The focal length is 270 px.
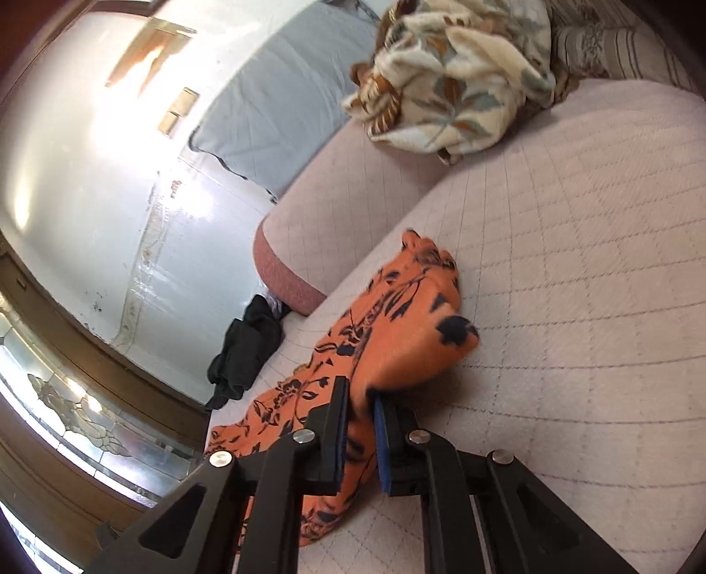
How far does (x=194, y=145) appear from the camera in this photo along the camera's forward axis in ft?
1.723

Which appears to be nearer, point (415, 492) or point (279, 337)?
point (415, 492)

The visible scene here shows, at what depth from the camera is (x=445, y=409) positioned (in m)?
0.185

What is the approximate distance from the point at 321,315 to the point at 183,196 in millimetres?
617

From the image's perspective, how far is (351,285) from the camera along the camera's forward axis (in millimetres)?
448

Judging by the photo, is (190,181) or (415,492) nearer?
(415,492)

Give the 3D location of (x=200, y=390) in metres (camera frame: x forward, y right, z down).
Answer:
(1.078, -0.745, 0.382)

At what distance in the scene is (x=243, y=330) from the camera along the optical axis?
540 mm

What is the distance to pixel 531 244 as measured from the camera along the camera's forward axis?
0.202m

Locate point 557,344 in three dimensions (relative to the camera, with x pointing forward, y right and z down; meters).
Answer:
(0.141, 0.130, 0.023)

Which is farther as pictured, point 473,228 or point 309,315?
point 309,315

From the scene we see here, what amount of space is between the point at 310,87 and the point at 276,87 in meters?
0.081

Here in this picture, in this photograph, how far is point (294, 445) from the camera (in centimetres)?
7.3

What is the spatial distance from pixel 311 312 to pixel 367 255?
0.168m

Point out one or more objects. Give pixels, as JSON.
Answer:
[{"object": "crumpled cream leaf-print blanket", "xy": [455, 75]}]

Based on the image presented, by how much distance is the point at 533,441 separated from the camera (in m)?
0.121

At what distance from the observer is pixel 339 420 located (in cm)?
9.4

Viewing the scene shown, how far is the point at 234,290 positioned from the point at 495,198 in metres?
0.836
